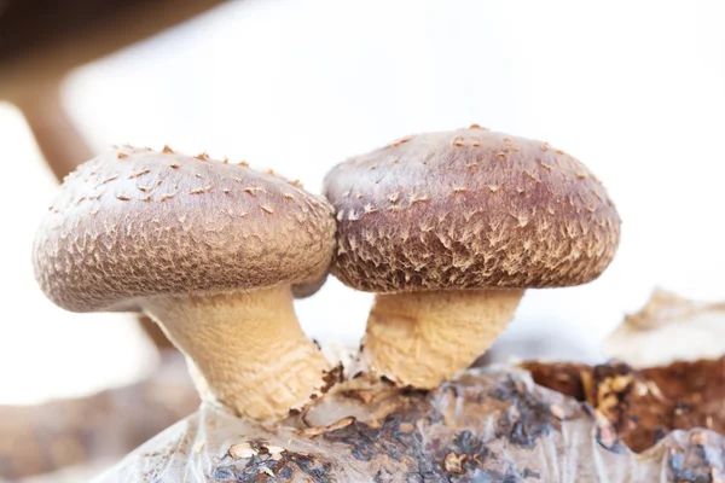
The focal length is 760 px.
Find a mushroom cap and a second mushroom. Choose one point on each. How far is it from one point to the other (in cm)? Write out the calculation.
Mushroom cap: at (175, 231), depth ≈ 13.4 cm
Second mushroom: at (460, 242), depth ≈ 14.5 cm
Gap in the image plane ≈ 5.2 cm
Depth gap = 14.5 − 13.4 = 1.1 cm
Straight-line distance = √(gap in the image plane² + depth gap²) = √(5.2² + 1.1²) = 5.3 cm
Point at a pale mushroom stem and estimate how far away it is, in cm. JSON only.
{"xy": [243, 349], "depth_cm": 16.5}
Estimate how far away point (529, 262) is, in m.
0.15
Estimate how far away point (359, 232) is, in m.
0.15
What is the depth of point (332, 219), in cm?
15.6
